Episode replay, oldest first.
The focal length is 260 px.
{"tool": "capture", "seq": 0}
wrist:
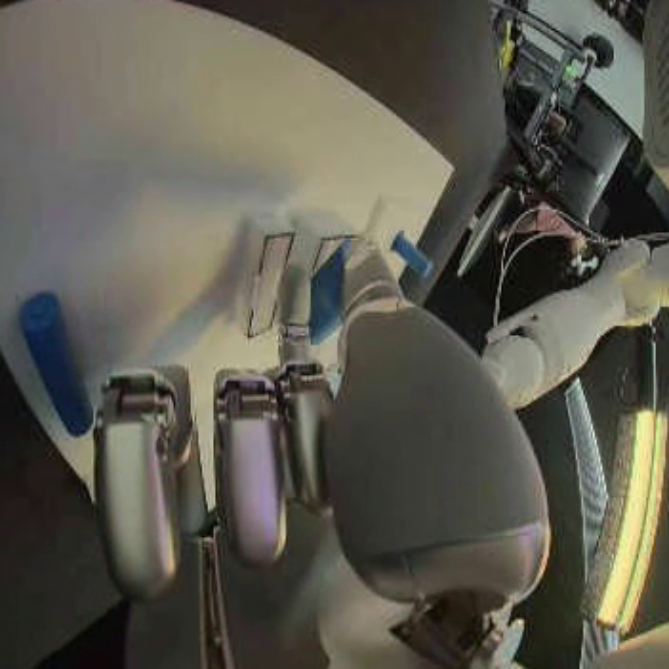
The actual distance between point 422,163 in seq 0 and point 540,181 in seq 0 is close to 50.6 cm.
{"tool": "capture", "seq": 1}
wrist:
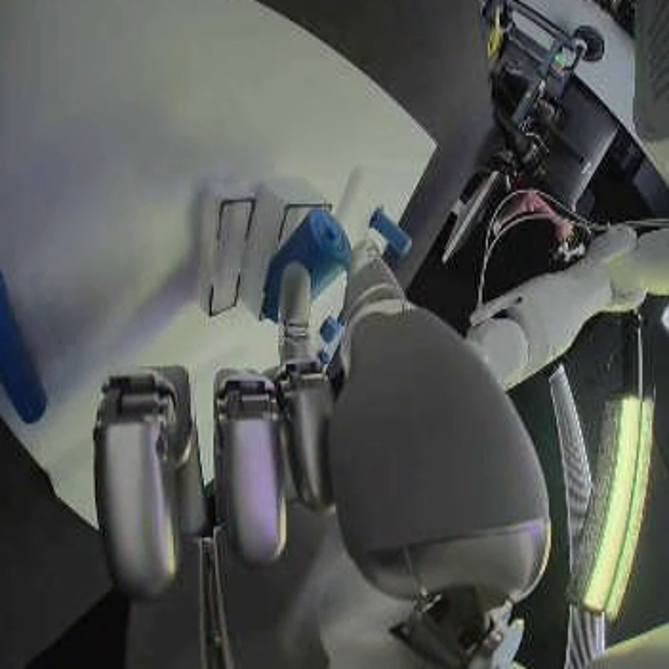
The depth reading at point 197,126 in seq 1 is 7.9 cm.
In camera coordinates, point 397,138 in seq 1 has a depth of 19.7 cm.
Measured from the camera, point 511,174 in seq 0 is 52.7 cm away.
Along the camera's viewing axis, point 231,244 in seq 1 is 11.5 cm out.
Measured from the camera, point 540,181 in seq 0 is 45.6 cm away.
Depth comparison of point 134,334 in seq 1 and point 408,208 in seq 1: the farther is point 408,208 in seq 1.
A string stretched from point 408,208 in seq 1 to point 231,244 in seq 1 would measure 28.5 cm.
